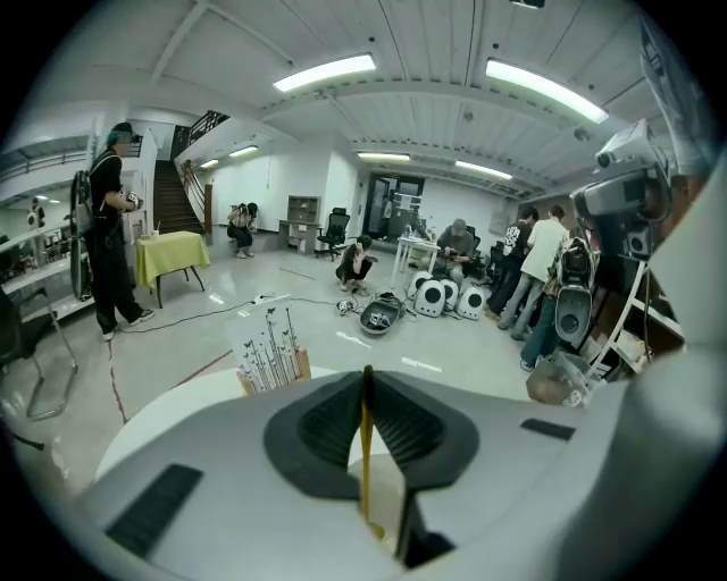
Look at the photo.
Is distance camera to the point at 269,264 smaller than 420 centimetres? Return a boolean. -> true
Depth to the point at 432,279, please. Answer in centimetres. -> approximately 208.8 centimetres
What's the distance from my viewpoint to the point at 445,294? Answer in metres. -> approximately 2.083 metres
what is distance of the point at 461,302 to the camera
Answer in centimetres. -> approximately 205.0 centimetres
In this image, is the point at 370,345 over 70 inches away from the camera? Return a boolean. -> false
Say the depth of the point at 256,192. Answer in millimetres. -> approximately 3801 millimetres
